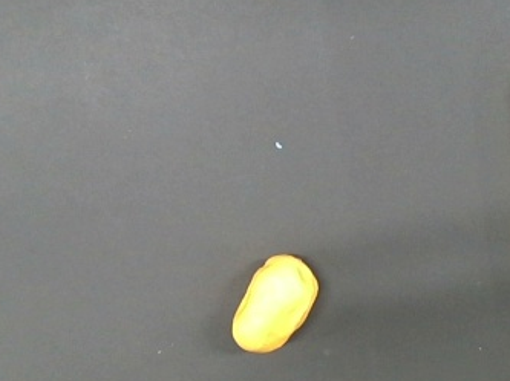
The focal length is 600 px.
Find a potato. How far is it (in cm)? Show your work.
Location: (274, 305)
Endpoints: (253, 352), (300, 257)
Apparent size = √((300 - 253)² + (352 - 257)²) = 106 px
Actual size ≈ 9.3 cm
Depth = focal length × actual size / apparent size = 600 × 9.3 / 106 = 52.6 cm
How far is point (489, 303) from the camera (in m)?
0.56
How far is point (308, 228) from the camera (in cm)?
55.0
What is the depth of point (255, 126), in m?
0.54
